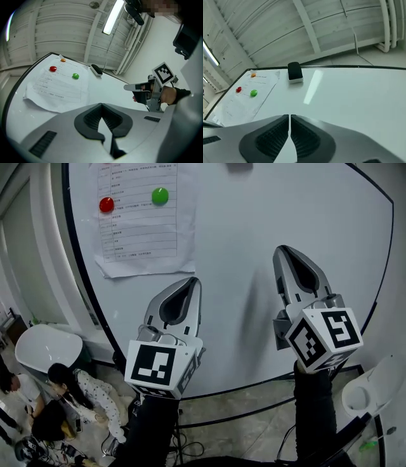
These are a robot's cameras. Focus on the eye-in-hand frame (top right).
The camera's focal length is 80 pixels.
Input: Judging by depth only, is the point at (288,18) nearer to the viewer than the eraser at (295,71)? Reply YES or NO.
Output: NO
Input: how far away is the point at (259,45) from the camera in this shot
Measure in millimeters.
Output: about 1417 millimeters
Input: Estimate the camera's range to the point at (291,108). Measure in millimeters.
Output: about 210 millimeters
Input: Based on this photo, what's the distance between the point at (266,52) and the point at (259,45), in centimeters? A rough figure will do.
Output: about 22 centimeters
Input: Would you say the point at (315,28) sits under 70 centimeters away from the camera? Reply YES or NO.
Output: NO
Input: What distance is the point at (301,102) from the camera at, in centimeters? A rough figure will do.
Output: about 22 centimeters
